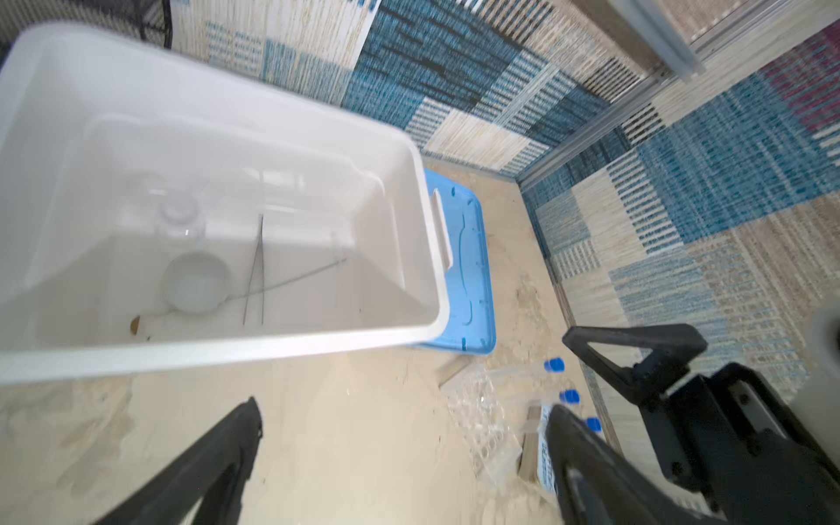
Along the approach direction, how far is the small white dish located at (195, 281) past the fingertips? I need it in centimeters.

around 21.8 cm

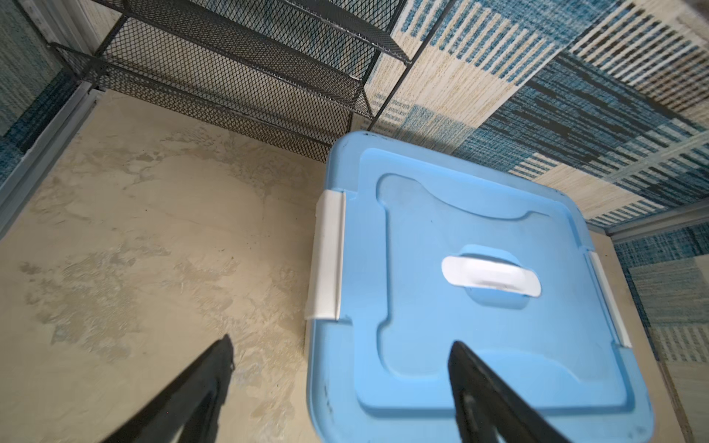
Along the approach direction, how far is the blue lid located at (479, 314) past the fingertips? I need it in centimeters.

around 9.0 cm

